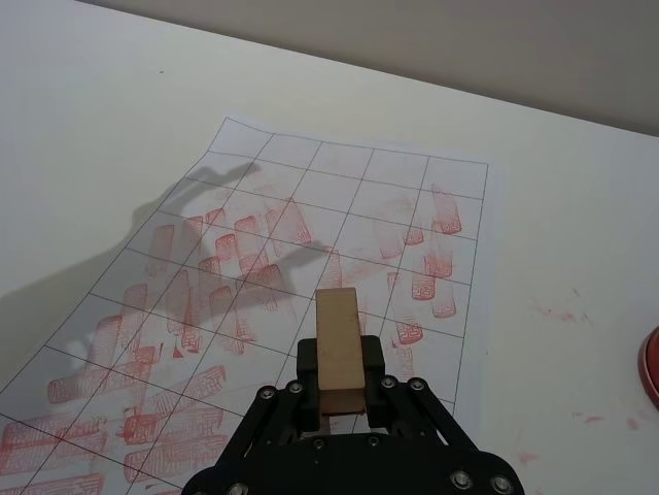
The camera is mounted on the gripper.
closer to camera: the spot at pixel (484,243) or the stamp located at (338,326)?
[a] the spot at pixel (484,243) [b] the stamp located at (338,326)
b
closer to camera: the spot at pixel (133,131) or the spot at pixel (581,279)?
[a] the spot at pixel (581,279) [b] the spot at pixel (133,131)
a
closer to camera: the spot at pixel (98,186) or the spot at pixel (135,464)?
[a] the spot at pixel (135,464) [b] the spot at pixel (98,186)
a
